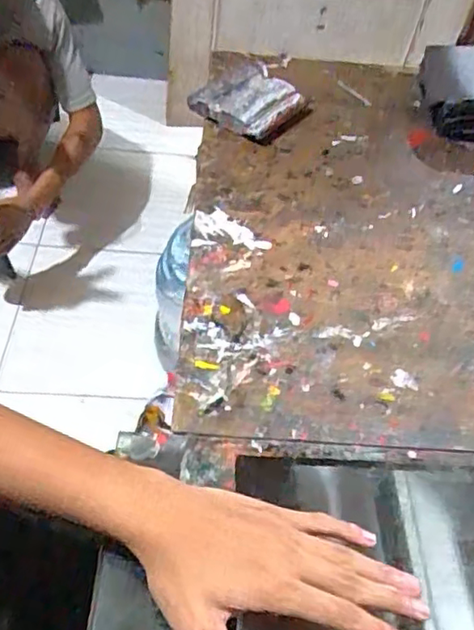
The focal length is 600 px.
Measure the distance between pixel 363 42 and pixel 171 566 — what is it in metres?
1.52

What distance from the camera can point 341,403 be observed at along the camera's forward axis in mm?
498

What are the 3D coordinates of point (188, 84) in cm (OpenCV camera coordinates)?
(-13.2, -62.1, 155.3)

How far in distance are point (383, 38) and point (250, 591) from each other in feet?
5.05

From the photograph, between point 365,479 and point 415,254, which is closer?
point 365,479

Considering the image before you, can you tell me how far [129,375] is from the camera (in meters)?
1.23

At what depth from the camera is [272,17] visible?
1578mm

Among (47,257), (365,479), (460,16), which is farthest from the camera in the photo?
(460,16)

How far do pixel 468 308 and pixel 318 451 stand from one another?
0.718 feet

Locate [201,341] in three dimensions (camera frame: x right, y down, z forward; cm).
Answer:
(-3.1, 2.2, 52.0)

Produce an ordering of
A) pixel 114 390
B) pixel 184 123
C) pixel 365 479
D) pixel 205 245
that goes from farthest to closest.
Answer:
pixel 184 123 > pixel 114 390 > pixel 205 245 > pixel 365 479

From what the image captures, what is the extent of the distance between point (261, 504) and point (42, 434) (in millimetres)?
156

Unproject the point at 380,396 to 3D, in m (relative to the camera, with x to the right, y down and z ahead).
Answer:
(0.120, 0.067, 0.506)

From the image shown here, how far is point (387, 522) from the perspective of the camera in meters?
0.45

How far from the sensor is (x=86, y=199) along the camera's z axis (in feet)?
4.73

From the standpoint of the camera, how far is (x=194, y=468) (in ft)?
1.50

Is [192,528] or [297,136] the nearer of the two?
[192,528]

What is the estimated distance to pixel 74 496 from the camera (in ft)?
1.25

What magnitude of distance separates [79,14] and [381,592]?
155.2 cm

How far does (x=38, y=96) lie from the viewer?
113.0 centimetres

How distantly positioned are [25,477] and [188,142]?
132.7cm

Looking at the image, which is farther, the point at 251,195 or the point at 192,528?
the point at 251,195

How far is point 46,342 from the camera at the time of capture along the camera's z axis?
1.24 m
